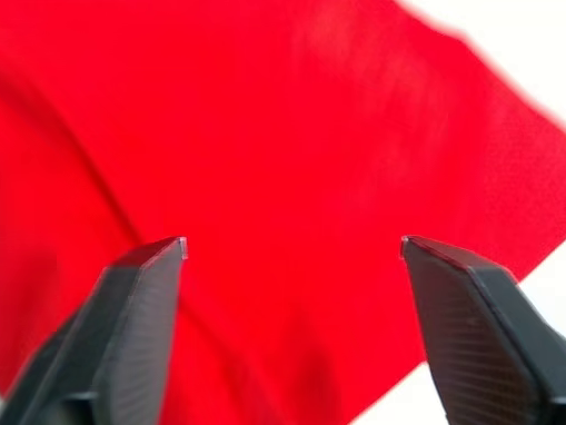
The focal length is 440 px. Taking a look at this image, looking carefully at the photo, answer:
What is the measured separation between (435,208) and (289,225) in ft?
0.19

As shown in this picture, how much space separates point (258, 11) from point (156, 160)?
0.10m

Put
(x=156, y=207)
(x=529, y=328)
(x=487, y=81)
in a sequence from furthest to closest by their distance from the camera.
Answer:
(x=487, y=81)
(x=156, y=207)
(x=529, y=328)

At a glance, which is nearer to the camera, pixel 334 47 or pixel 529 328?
pixel 529 328

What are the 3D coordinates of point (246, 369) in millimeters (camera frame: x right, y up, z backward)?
(-10, -43, -121)

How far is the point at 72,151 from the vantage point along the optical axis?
0.16 m

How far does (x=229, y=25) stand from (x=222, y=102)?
0.05 meters

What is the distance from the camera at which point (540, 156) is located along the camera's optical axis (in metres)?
0.19

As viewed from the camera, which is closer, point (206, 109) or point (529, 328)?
point (529, 328)

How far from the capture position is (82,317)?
0.210 ft

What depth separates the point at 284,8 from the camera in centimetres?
21.0

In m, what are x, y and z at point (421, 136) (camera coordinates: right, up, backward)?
(0.059, 0.032, -0.184)

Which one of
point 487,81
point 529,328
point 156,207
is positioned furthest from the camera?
point 487,81

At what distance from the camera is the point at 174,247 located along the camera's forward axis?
0.10 meters

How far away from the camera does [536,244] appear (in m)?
0.17

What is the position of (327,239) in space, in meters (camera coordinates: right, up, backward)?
(0.015, -0.009, -0.153)

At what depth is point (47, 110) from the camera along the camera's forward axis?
0.16 meters

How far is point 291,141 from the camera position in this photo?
17.4 cm

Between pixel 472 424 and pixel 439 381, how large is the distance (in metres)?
0.01

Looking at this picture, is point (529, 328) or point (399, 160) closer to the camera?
point (529, 328)

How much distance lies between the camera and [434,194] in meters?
0.17

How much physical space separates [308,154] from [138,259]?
0.343 ft

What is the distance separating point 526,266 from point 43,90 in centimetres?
19.7
